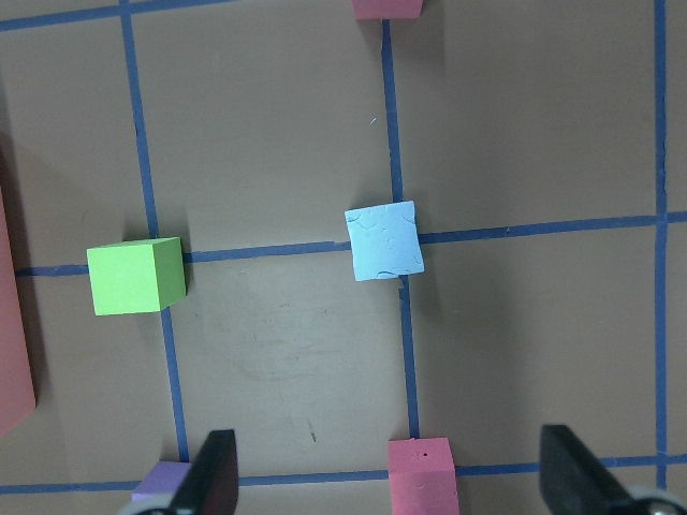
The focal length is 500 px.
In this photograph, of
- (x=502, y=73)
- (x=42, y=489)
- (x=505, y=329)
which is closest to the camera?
(x=502, y=73)

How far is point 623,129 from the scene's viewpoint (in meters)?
0.449

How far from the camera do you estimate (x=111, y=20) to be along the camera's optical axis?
1.530 feet

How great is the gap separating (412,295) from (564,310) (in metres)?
0.144

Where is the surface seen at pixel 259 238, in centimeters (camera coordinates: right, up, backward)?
(-8.5, 2.0, -48.4)

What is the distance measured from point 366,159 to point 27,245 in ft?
1.151

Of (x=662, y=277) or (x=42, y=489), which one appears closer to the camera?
(x=662, y=277)

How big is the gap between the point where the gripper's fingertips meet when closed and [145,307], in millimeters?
330

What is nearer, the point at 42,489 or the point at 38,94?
the point at 38,94

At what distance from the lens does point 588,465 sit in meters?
0.120

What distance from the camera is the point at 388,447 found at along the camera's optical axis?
0.502m

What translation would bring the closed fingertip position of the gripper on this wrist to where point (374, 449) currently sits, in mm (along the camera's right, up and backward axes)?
(16, -134, -343)

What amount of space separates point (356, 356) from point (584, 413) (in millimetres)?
228

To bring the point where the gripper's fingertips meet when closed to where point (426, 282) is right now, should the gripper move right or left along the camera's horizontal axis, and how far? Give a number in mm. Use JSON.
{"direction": "right", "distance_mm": 65}

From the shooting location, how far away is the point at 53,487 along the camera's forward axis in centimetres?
53.3

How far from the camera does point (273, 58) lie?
0.461 m

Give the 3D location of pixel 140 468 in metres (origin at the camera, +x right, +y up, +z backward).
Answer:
(-0.217, -0.220, -0.523)

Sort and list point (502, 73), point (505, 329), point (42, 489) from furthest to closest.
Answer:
point (42, 489) > point (505, 329) > point (502, 73)

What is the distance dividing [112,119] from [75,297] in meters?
0.182

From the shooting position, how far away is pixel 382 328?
1.597 feet

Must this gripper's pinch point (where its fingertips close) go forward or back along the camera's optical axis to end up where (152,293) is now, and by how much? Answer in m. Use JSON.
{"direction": "forward", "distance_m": 0.270}

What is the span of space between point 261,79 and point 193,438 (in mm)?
365

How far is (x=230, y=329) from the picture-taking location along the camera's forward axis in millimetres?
497

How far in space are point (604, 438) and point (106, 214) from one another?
0.536 m

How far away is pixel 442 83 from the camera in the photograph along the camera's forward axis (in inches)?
17.89

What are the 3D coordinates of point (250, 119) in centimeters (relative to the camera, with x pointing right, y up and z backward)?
(-9.0, 13.2, -47.0)

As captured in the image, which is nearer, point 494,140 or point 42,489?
point 494,140
